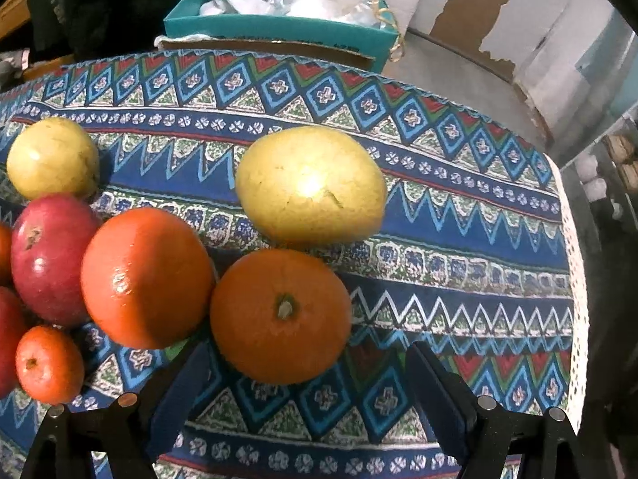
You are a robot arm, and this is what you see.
(1) In this picture, how far from the camera is the teal bin (inches)? Number only.
Solution: 11.7
(2) Please work out how wide the orange @ x=279, y=307 is. Answer in inches. Number only.
Solution: 2.4
(3) I want to know how far the orange @ x=279, y=307 is from the teal bin @ x=372, y=42. Answer in inches. Number only.
Solution: 16.1
